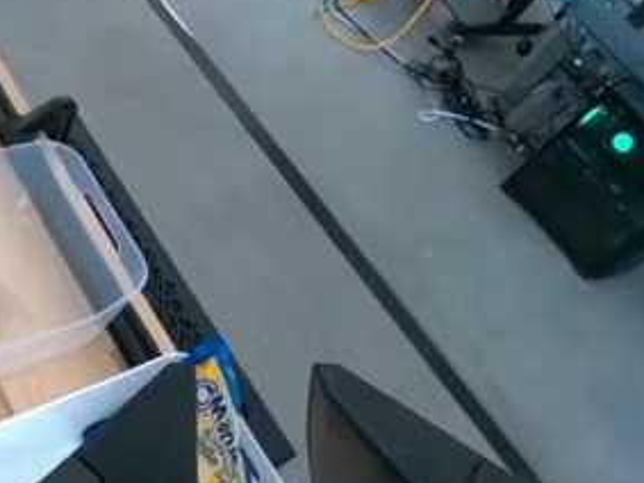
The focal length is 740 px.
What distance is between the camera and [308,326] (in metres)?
1.824

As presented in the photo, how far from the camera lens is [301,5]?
9.197ft

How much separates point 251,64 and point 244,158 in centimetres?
45.4

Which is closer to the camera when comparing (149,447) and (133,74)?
(149,447)

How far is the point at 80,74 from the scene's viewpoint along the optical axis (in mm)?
1948

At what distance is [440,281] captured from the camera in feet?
7.295

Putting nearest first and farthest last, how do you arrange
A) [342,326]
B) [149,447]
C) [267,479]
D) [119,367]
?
[149,447] < [267,479] < [119,367] < [342,326]

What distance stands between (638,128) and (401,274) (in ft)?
3.045

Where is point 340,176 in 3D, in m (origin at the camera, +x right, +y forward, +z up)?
(0.044, 2.279, 0.194)

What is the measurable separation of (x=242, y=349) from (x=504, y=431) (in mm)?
746

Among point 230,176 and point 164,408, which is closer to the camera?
point 164,408

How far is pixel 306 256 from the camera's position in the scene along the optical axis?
198.3 centimetres

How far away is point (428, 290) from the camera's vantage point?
2170 millimetres

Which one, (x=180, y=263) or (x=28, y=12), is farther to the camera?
(x=28, y=12)

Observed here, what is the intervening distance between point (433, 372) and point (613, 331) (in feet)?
2.800

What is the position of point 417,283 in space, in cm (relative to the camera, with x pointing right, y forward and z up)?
(25.7, 215.9, -12.1)

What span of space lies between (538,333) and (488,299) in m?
0.183

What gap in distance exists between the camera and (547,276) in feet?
8.309

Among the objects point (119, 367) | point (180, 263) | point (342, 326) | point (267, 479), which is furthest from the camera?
point (342, 326)

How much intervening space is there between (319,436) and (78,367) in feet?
1.499

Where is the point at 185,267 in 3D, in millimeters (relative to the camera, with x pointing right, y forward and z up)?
(-326, 1720, -62)

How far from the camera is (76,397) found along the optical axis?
42.0 cm

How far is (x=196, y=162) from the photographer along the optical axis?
1.980 m
